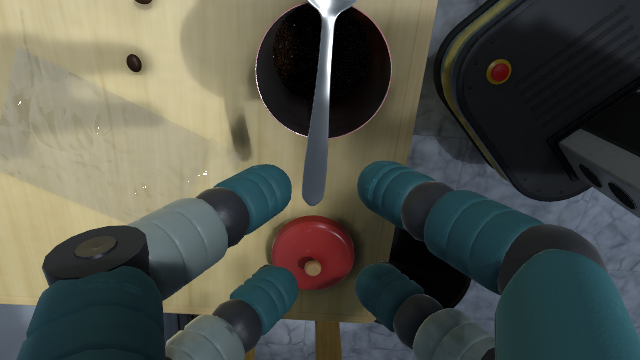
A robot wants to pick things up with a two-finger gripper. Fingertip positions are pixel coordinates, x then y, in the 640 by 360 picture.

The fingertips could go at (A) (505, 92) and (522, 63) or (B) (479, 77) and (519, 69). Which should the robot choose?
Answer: B

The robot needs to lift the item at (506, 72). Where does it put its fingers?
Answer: [[491, 86], [507, 57]]

